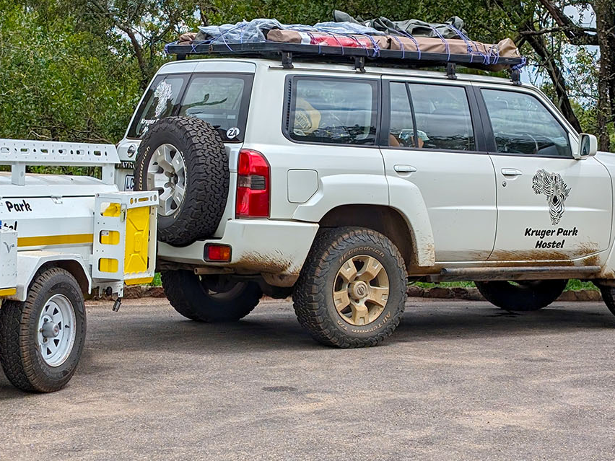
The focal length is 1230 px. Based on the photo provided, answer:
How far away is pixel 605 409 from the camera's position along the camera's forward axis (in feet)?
23.3

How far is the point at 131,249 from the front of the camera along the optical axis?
26.4 feet

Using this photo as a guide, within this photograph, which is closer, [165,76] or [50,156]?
[50,156]

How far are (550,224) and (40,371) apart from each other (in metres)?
4.59

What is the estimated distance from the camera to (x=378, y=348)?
920 cm

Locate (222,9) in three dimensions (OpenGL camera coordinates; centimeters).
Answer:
(-137, 357, -1987)

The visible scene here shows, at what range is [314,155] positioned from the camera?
882cm

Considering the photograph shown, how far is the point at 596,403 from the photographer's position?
725cm

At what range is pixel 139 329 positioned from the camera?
1016 cm

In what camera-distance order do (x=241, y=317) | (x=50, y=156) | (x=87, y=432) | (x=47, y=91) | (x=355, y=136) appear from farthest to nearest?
(x=47, y=91)
(x=241, y=317)
(x=355, y=136)
(x=50, y=156)
(x=87, y=432)

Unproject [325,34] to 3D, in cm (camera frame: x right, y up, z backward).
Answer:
(14, 148, -930)

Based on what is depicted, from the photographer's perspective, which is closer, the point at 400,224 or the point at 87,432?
the point at 87,432

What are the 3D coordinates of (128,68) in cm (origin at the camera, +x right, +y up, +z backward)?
(-402, 364, -2780)

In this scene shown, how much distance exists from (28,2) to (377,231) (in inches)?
874

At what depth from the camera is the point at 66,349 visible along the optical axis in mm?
7396

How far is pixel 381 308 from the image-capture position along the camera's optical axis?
9198 millimetres

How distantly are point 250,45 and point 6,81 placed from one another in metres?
5.86

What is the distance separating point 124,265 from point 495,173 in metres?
3.22

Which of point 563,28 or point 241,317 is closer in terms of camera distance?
point 241,317

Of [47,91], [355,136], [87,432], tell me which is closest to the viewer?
[87,432]

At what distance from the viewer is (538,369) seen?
8365mm

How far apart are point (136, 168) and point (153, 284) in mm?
3967

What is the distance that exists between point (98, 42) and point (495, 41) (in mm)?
14695
